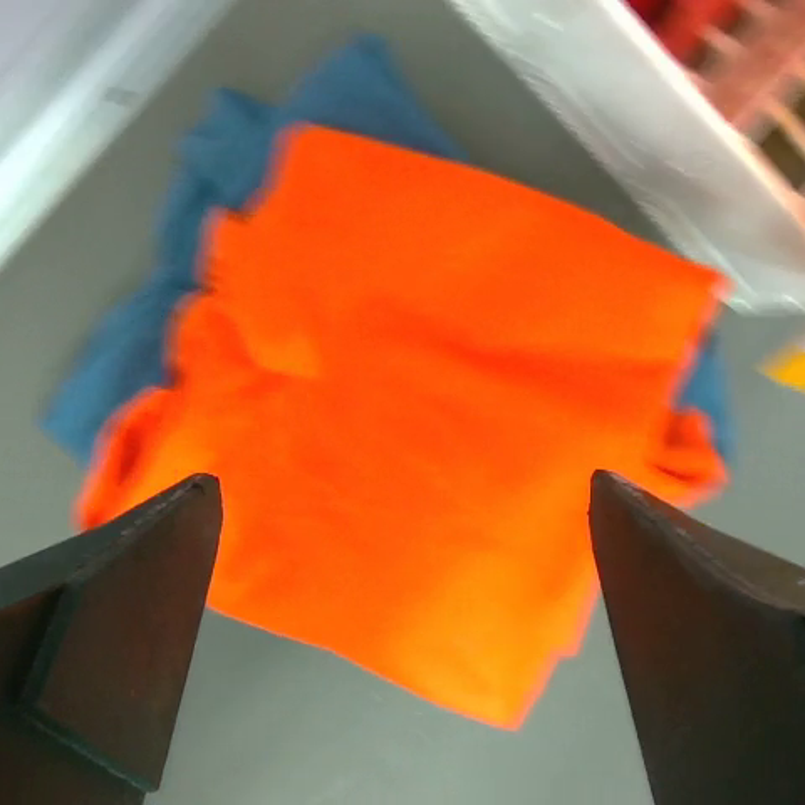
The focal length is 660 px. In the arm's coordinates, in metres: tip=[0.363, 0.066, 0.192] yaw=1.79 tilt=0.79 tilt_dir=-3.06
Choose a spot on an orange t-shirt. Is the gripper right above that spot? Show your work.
Orange t-shirt: pixel (423, 421)
Going straight down, the gripper lands at: (368, 428)
Error right in the image ≈ 0.021 m
Error up in the image ≈ 0.003 m
Image right, in the arm's axes = (cos(yaw), sin(yaw)) = (cos(1.79), sin(1.79)) = (-0.217, 0.976)
Image up, in the arm's axes = (-sin(yaw), cos(yaw)) = (-0.976, -0.217)
Move = error right × image right + error up × image up = 0.021 × (-0.217, 0.976) + 0.003 × (-0.976, -0.217) = (-0.007, 0.020) m
Goal = tip + move = (0.363, 0.066) + (-0.007, 0.020) = (0.356, 0.086) m
Length of the move = √((-0.007)² + 0.020²) = 0.021 m
Lined up (within 0.02 m)? 0.021 ≥ 0.02, so no
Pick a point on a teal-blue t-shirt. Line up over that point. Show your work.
Teal-blue t-shirt: pixel (247, 151)
Going straight down, the gripper lands at: (368, 428)
Error right in the image ≈ -0.047 m
Error up in the image ≈ 0.113 m
Image right, in the arm's axes = (cos(yaw), sin(yaw)) = (cos(1.79), sin(1.79)) = (-0.217, 0.976)
Image up, in the arm's axes = (-sin(yaw), cos(yaw)) = (-0.976, -0.217)
Move = error right × image right + error up × image up = -0.047 × (-0.217, 0.976) + 0.113 × (-0.976, -0.217) = (-0.100, -0.070) m
Goal = tip + move = (0.363, 0.066) + (-0.100, -0.070) = (0.263, -0.004) m
Length of the move = √((-0.100)² + (-0.070)²) = 0.122 m
Lined up before moving (within 0.02 m)? 0.122 ≥ 0.02, so no
